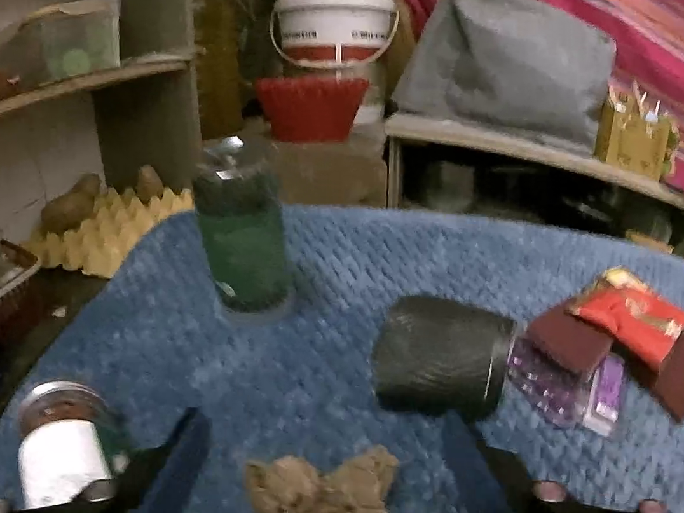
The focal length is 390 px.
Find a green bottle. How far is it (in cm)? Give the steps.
Location: (247, 239)
Edge pixels: (201, 234), (282, 216)
Span in the image = √((282 − 201)² + (234 − 216)²) = 83 px
Actual span ≈ 5.2 cm
Depth = focal length × actual span / span in the image = 390 × 5.2 / 83 = 24.4 cm
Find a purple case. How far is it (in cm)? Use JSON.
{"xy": [606, 389], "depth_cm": 21.0}
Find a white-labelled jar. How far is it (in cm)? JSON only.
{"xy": [66, 449], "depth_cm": 13.6}
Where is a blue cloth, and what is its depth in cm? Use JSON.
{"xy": [323, 322], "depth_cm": 28.5}
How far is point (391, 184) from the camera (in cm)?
75.0
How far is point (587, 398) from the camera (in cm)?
21.2
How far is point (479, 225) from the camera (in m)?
0.380
